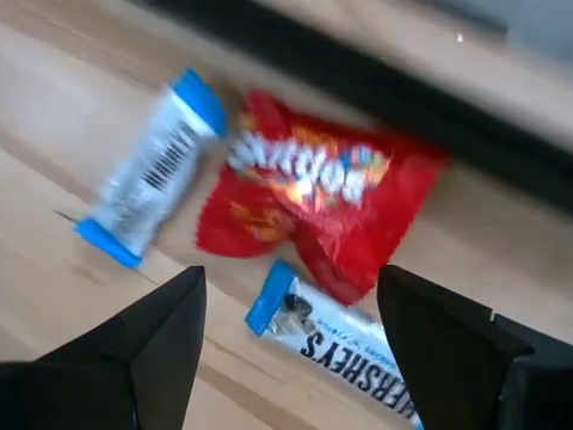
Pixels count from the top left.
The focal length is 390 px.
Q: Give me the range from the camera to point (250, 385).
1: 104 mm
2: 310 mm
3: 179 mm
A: 3
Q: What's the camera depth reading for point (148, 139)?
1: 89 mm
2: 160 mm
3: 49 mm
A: 2
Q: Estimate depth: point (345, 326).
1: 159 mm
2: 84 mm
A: 1
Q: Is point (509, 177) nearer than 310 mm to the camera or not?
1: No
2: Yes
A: 2
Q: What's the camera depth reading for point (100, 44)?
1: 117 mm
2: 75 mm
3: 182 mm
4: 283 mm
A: 3
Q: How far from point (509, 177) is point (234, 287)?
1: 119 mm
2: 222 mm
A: 1
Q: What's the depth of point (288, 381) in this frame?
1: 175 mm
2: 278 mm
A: 1
